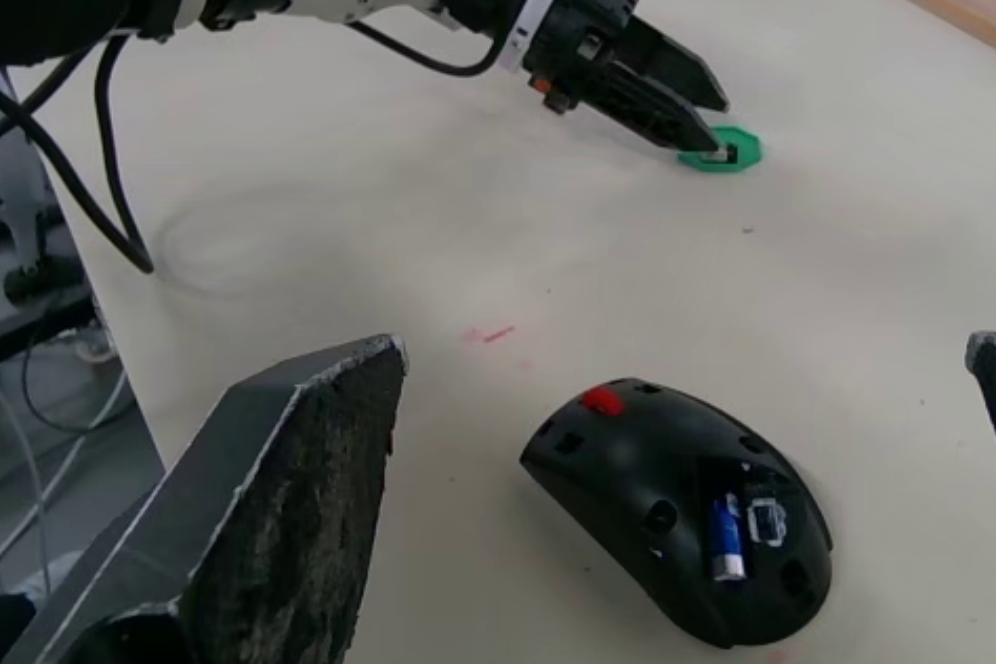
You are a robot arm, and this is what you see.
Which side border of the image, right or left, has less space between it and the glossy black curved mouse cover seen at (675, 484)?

right

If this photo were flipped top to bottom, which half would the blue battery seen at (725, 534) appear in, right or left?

right

